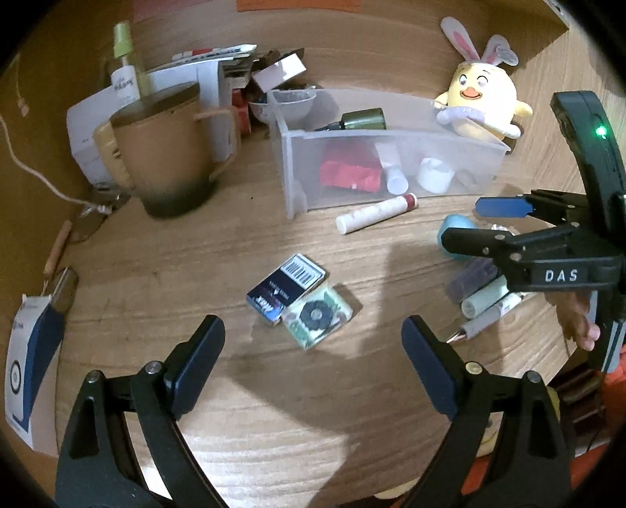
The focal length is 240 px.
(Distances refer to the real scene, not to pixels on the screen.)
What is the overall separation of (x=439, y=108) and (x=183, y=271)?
1.287ft

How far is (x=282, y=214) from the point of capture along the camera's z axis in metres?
0.209

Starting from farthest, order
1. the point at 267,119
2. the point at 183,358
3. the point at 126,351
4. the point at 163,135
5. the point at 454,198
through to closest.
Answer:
the point at 267,119 → the point at 454,198 → the point at 163,135 → the point at 126,351 → the point at 183,358

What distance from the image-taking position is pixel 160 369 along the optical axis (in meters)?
0.063

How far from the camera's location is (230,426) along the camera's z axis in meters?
0.100

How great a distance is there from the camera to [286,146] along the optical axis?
0.152m

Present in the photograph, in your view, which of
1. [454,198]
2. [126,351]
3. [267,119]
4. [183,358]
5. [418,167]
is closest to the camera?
[183,358]

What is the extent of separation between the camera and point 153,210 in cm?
19.4

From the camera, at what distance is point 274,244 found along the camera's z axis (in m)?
0.186

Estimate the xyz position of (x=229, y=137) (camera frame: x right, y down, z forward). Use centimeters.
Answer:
(-10.9, -15.0, 27.5)

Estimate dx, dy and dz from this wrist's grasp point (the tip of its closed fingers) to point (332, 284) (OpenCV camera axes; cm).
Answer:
(1.4, -1.3, 3.2)

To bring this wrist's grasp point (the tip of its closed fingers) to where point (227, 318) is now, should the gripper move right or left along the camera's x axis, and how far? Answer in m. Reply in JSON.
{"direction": "left", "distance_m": 0.055}

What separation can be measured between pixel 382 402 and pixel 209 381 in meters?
0.099

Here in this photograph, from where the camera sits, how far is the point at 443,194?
0.231 meters

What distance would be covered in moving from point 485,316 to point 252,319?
6.25 inches

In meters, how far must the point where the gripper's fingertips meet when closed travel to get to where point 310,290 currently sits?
0.026

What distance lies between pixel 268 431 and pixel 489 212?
0.249 metres

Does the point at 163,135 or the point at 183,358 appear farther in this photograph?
the point at 163,135

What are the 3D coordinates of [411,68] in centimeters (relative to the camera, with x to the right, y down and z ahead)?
(19.3, -36.4, 34.0)

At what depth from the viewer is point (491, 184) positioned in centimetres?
26.5

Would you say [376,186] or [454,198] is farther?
[454,198]

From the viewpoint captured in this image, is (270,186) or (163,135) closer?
(163,135)

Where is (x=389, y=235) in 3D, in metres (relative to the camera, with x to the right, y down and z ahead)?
(0.064, -0.015, 0.194)

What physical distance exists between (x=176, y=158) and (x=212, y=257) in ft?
0.294

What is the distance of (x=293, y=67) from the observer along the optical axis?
0.877 ft

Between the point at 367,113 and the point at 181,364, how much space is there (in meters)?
0.314

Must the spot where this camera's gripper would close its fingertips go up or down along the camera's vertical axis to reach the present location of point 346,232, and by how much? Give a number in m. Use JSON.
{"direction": "up", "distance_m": 0.050}
